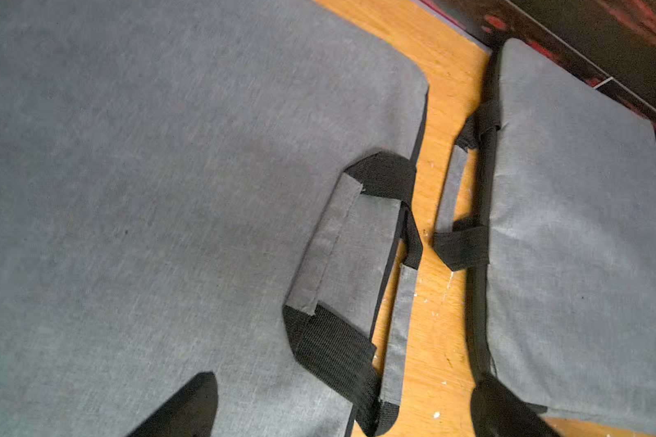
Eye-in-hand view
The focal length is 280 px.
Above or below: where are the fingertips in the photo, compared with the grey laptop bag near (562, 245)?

below

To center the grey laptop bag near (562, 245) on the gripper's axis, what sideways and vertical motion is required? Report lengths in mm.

232 millimetres to the right and 52 millimetres down

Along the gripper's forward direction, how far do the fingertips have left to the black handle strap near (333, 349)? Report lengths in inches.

2.4 inches

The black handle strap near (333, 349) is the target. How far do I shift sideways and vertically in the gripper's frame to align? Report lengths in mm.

1 millimetre to the right, then 55 millimetres down

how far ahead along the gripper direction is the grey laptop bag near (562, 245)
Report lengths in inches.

7.0 inches

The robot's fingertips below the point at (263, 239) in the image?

yes

